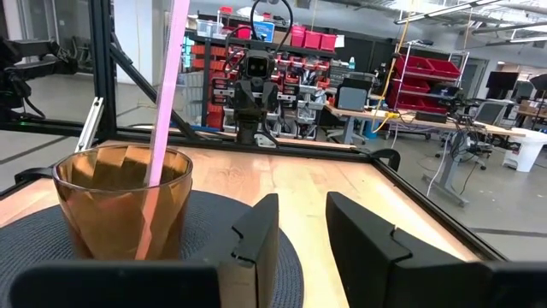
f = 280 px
Q: How far is the spot at pixel column 208, row 121 from where the picture was taken?
A: 282cm.
Q: How far is the spot at pixel column 221, row 51 from where the picture was taken?
A: 265cm.
Q: How far is the spot at pixel column 457, row 216 from where the picture was taken?
A: 239cm.
Q: How far is the spot at pixel column 290, row 259 from where the picture was taken?
A: 36cm.
Q: How far is the spot at pixel column 80, row 110 from where the picture was taken?
A: 341cm.
Q: How far is the spot at pixel column 80, row 115 from where the picture was taken?
A: 330cm.
